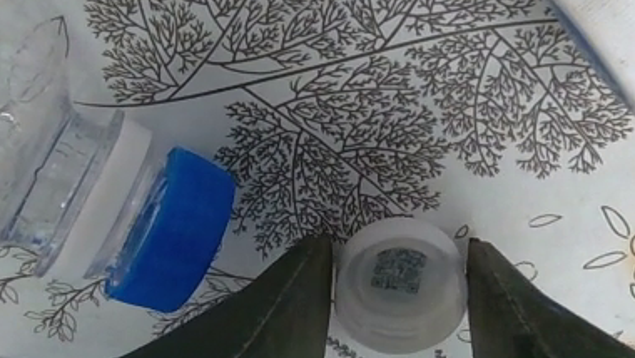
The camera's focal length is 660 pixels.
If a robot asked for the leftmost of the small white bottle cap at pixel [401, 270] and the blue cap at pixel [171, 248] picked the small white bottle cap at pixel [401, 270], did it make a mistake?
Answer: yes
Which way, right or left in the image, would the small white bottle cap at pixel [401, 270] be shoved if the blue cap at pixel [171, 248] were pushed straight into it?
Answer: right
